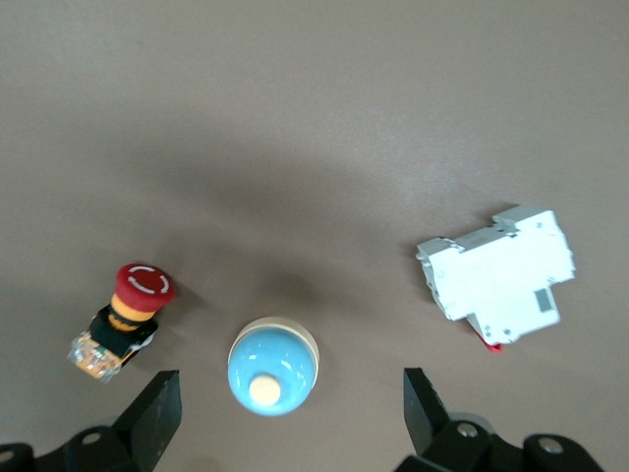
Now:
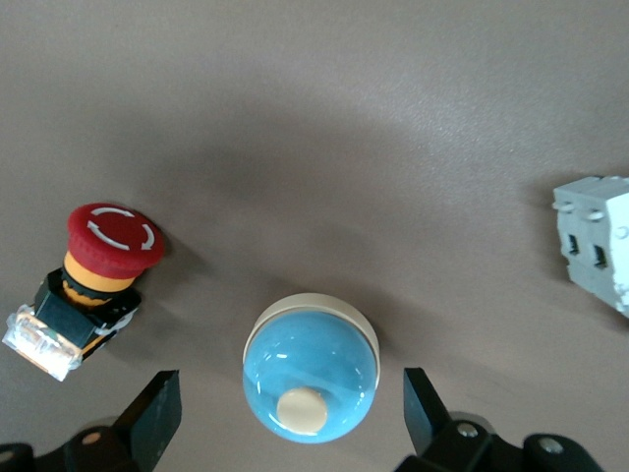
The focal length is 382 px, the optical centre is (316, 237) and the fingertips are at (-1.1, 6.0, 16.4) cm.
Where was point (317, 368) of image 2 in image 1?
[275, 364]
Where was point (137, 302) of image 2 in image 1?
[155, 327]
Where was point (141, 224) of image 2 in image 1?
[159, 276]
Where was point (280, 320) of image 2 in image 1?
[251, 334]
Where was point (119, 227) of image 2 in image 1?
[147, 278]
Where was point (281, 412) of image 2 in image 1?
[252, 393]
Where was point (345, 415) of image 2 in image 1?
[294, 394]
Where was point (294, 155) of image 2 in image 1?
[257, 229]
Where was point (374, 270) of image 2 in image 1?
[312, 300]
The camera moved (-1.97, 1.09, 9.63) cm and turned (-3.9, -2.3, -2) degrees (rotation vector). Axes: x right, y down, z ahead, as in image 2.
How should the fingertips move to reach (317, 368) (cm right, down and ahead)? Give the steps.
Match in image 1: (275, 364)
Lens distortion: small
Corrected for the turn = (275, 364) rotated by (3.9, 2.3, 2) degrees = (287, 334)
Shift in y = 334 - 368 = -34 px
Pixels from centre = 334 - 237 = 97 px
Depth = (focal length * move down - pixels from centre * move ahead) / shift = (382 * 1.09 - 97 * 9.63) / (-34) = (416.38 - 934.11) / (-34) = -517.73 / (-34) = 15.2 cm
Right of the camera = (x - centre x) * depth / focal length = (317 - 316) * 15.2 / 382 = 0.0 cm
Down from the camera = (y - centre y) * depth / focal length = (368 - 237) * 15.2 / 382 = 5.2 cm
From the fingertips = (right, down, depth) - fingertips = (0.0, 5.2, 15.2) - (-1.1, 6.0, 16.4) = (1.1, -0.8, -1.2) cm
Would the fingertips close on that exact spot? yes
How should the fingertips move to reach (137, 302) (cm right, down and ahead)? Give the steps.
Match in image 1: (155, 327)
Lens distortion: small
Corrected for the turn = (155, 327) rotated by (3.9, 2.3, 2) degrees = (172, 294)
Shift in x = 172 - 137 = 35 px
Pixels from centre = 172 - 316 = -144 px
Depth = (focal length * move right - pixels from centre * move ahead) / shift = (382 * (-1.97) - (-144) * 9.63) / 35 = (-752.54 - (-1386.72)) / 35 = 634.18 / 35 = 18.1 cm
Right of the camera = (x - centre x) * depth / focal length = (137 - 316) * 18.1 / 382 = -8.5 cm
Down from the camera = (y - centre y) * depth / focal length = (302 - 237) * 18.1 / 382 = 3.1 cm
From the fingertips = (right, down, depth) - fingertips = (-8.5, 3.1, 18.1) - (-1.1, 6.0, 16.4) = (-7.4, -2.9, 1.7) cm
Would the fingertips close on that exact spot? no
